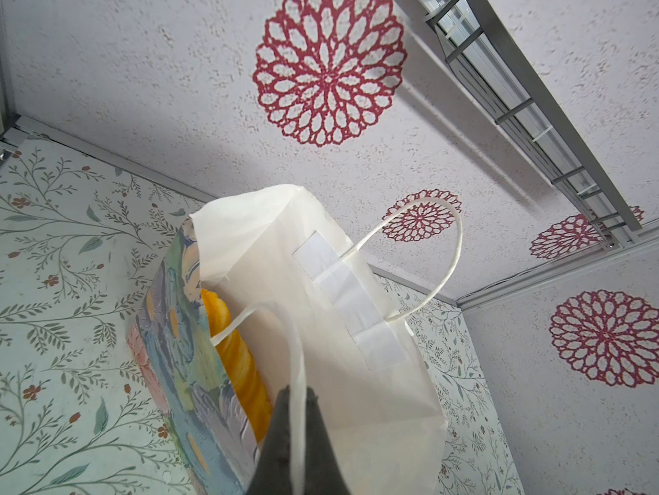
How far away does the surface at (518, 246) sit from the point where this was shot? The surface at (518, 246) sits 79.5 cm from the camera.
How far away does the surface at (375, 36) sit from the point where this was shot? The surface at (375, 36) sits 36.1 cm from the camera.
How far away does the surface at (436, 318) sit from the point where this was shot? The surface at (436, 318) sits 83.9 cm from the camera.
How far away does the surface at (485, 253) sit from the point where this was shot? The surface at (485, 253) sits 81.0 cm from the camera.
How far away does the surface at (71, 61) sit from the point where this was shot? The surface at (71, 61) sits 32.3 cm from the camera.
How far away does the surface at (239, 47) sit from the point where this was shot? The surface at (239, 47) sits 34.5 cm from the camera.
